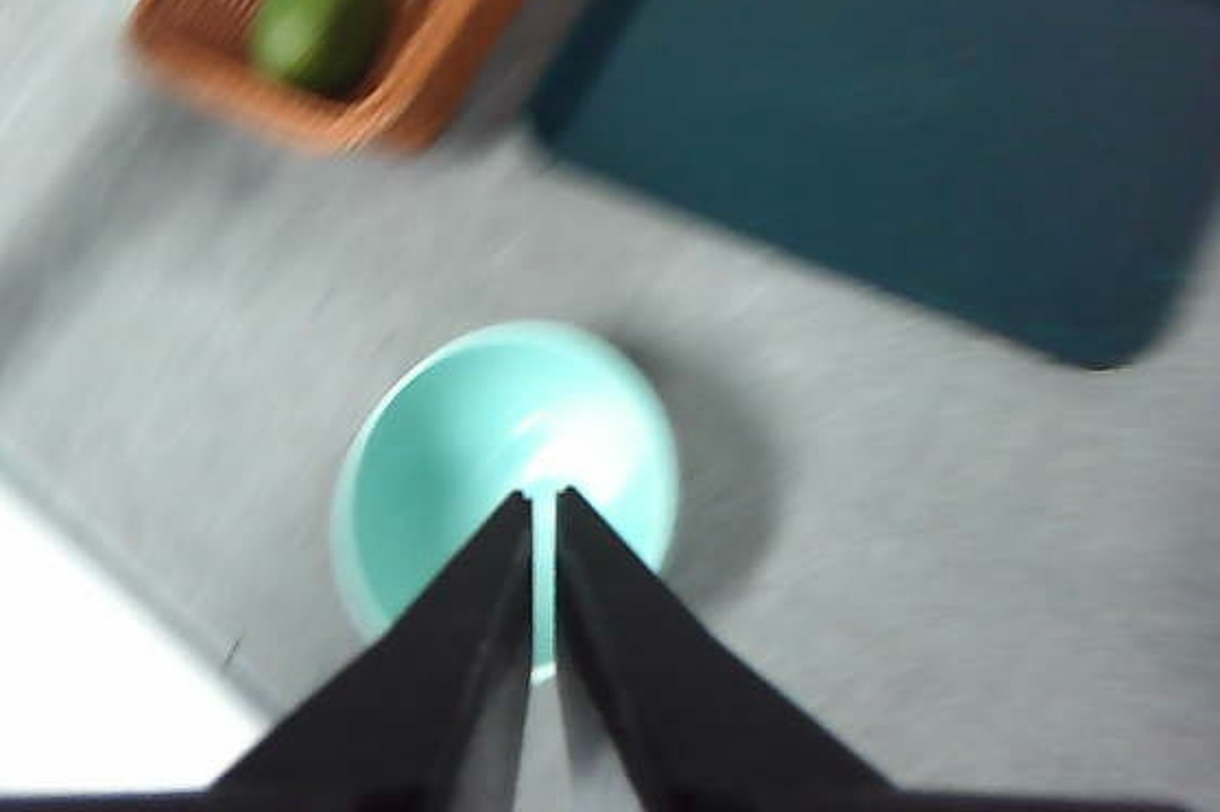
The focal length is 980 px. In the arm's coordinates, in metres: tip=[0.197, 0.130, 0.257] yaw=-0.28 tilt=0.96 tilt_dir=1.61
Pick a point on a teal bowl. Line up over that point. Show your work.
Teal bowl: at (503, 474)
Spot straight below the gripper: (842, 725)
Offset right in the image ~ -0.114 m
Offset up in the image ~ 0.092 m
Image right, in the arm's axes = (cos(yaw), sin(yaw)) = (cos(-0.28), sin(-0.28)) = (0.961, -0.276)
Image up, in the arm's axes = (-sin(yaw), cos(yaw)) = (0.276, 0.961)
Move = offset right * image right + offset up * image up = -0.114 * (0.961, -0.276) + 0.092 * (0.276, 0.961) = (-0.084, 0.120) m
Goal = tip + move = (0.197, 0.130) + (-0.084, 0.120) = (0.113, 0.250) m
Distance to move = sqrt((-0.084)**2 + 0.120**2) = 0.146 m
Lined up before the move (within 0.02 m)? 0.146 >= 0.02, so no
